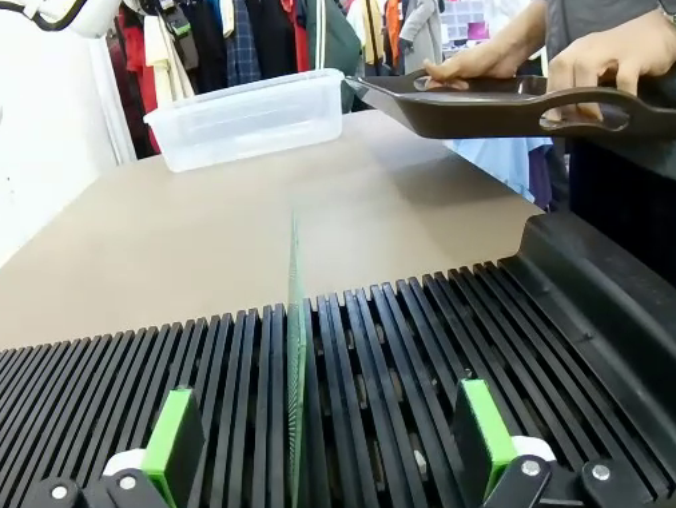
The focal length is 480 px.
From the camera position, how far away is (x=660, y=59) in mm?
338

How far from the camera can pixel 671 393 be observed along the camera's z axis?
0.514 ft

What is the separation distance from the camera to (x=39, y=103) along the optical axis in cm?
166.0

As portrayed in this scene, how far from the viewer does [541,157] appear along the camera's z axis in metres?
1.968

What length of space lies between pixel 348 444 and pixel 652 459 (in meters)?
0.121

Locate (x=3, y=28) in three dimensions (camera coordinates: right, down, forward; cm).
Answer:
(-137.9, -94.5, 149.4)

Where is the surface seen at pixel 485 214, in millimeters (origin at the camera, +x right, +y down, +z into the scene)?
(126, -34, 398)

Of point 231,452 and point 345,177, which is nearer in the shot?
point 231,452

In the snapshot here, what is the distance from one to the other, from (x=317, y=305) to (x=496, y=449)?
20.3 centimetres

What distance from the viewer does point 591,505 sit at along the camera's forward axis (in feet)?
0.287

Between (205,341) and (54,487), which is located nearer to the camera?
(54,487)

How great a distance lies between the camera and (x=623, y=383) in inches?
7.18

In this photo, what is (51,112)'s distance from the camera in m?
1.685

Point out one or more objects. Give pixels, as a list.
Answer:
- PCB (295, 354)

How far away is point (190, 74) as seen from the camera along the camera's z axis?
6.077ft

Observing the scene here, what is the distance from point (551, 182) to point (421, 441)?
2.154m

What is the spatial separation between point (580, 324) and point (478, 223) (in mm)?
171

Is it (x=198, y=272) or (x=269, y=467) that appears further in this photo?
(x=198, y=272)
